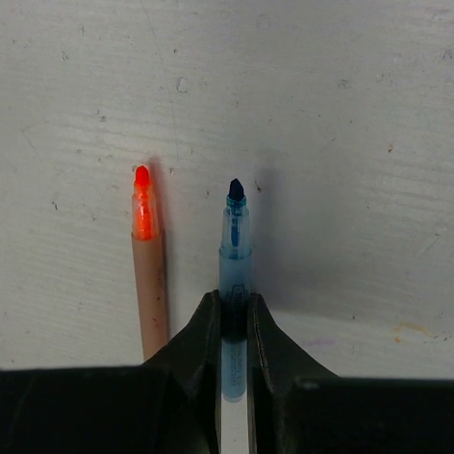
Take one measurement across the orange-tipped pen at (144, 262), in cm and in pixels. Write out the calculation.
True size ≈ 1.1 cm
Endpoints: (133, 263), (162, 261)
Size in the image = √((162 - 133)² + (263 - 261)²) = 29 px
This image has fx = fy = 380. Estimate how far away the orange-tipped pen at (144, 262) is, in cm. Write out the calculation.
Depth = focal length · true size / size in the image = 380 · 1.1 / 29 = 14.4 cm
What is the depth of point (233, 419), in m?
0.192
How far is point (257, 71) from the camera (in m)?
0.109
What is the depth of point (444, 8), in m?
0.093
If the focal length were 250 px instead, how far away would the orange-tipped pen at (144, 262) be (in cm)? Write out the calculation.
Depth = focal length · true size / size in the image = 250 · 1.1 / 29 = 9.5 cm
